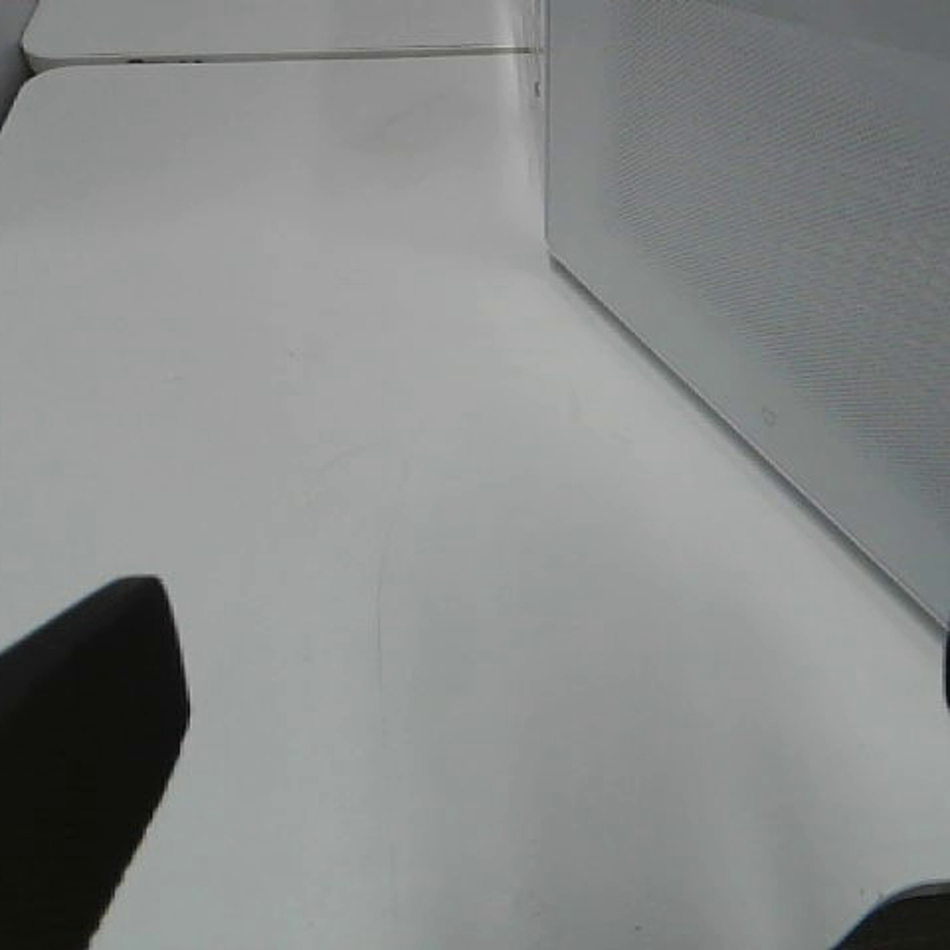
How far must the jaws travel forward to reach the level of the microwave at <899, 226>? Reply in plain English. In the gripper's forward direction, the gap from the tips to the microwave at <899, 226> measures 234mm.
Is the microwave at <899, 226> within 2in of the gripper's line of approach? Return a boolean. false
